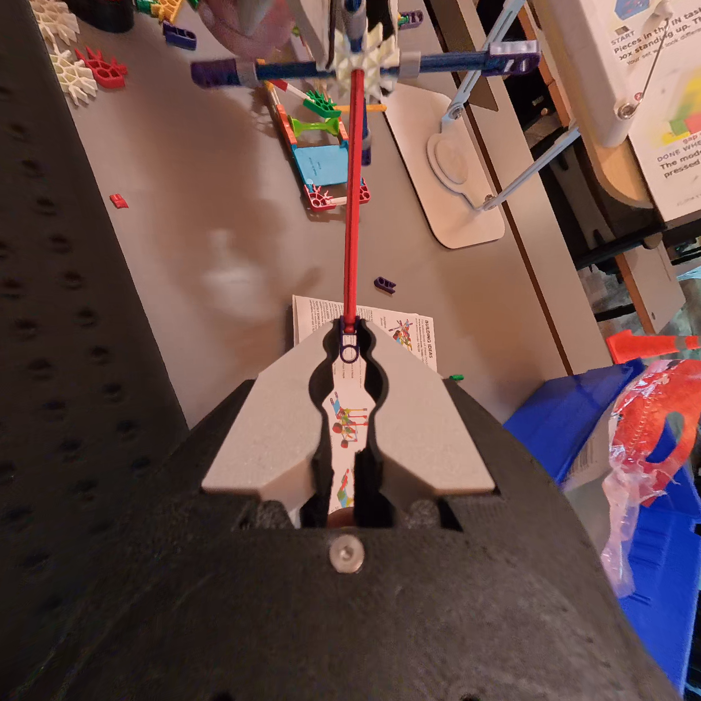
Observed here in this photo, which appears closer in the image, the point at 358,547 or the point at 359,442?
the point at 358,547

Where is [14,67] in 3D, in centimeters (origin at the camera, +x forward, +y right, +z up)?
(16.5, -18.9, 15.9)

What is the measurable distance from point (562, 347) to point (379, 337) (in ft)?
1.567

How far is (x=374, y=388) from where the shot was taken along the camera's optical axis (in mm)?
107

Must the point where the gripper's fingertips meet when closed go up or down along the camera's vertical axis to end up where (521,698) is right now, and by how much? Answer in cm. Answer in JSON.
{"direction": "down", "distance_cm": 5.8}

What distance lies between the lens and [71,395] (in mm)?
151

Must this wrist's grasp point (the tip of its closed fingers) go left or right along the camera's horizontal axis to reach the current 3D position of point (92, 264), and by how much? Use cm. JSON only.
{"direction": "left", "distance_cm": 14.7}

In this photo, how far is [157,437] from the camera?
16.6 cm

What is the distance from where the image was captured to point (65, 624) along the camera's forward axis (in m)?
0.135

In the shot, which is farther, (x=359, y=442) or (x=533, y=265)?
(x=533, y=265)

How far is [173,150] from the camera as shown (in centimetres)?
22.2

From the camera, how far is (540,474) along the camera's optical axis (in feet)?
0.219

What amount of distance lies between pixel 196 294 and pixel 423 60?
186 mm

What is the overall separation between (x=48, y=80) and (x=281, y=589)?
294 mm

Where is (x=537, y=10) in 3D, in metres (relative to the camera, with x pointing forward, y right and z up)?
(0.257, 0.164, 0.298)

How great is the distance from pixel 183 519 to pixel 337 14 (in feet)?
0.608

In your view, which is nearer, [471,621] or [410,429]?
[471,621]

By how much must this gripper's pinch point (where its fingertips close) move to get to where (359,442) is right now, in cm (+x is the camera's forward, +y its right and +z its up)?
(7.5, 0.7, -8.6)

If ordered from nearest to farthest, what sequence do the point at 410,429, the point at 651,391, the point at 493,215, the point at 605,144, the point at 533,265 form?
the point at 410,429 → the point at 605,144 → the point at 651,391 → the point at 493,215 → the point at 533,265

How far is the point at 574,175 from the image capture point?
114.4 cm

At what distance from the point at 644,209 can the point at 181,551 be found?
1537 mm

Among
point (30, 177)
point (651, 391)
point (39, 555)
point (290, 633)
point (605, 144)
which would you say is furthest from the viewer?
point (651, 391)

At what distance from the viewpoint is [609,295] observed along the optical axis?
297.8 centimetres

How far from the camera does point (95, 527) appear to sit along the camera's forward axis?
0.145 meters

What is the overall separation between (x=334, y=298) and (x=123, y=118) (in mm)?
198

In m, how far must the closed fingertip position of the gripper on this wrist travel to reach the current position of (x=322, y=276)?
0.129

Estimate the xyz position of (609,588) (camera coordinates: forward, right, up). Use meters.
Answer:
(0.049, 0.043, -0.040)
